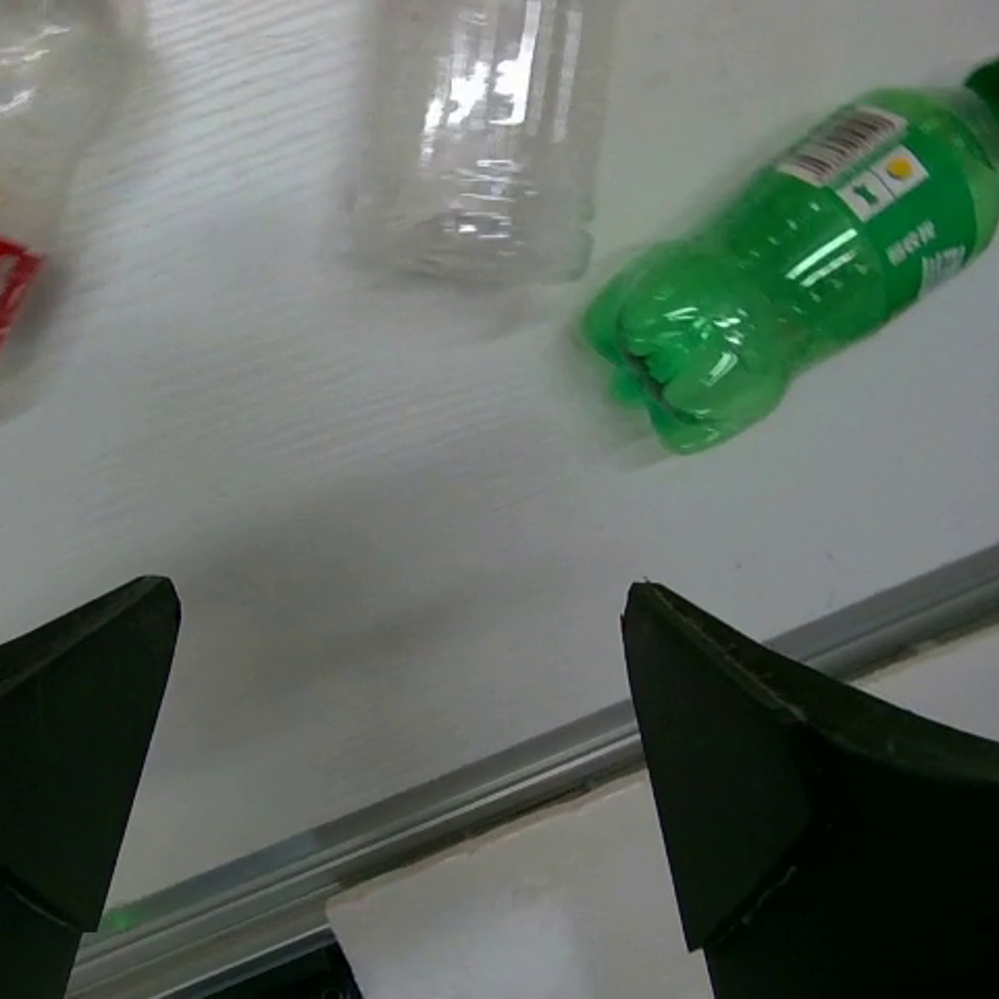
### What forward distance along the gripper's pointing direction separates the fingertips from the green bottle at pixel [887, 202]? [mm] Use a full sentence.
The along-axis distance from the fingertips to the green bottle at pixel [887, 202] works out to 118 mm.

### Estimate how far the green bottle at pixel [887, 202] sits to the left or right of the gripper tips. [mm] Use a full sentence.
Laterally, the green bottle at pixel [887, 202] lies away from the gripper tips by 127 mm right.

